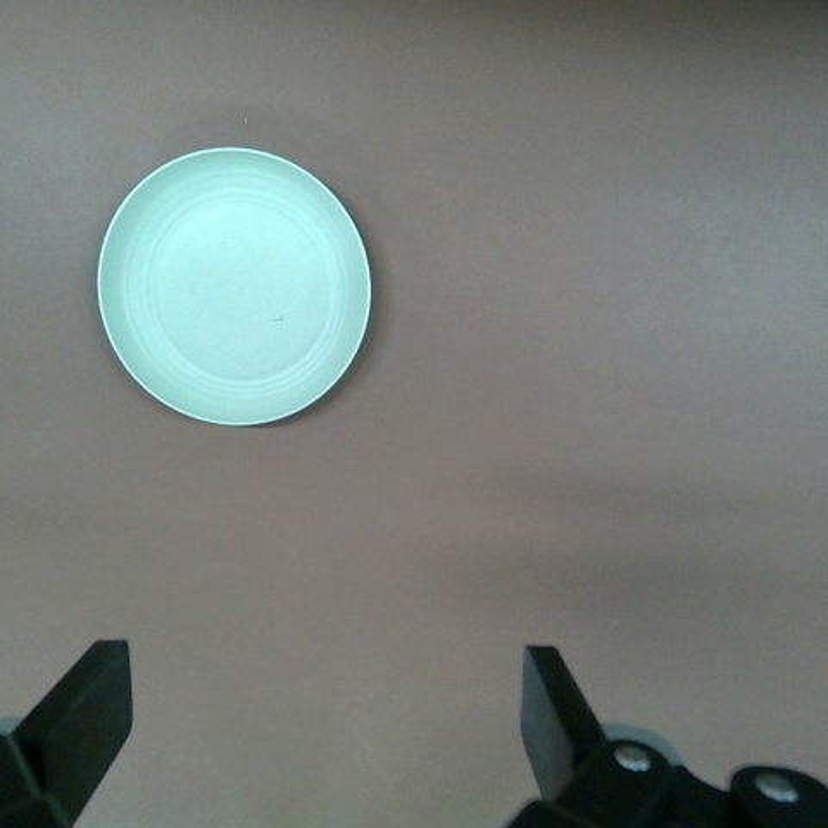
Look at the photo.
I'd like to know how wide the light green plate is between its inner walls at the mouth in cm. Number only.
21.3
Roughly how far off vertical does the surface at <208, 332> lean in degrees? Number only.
89
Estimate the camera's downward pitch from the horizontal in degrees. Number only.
82
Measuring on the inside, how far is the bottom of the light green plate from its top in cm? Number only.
1.7
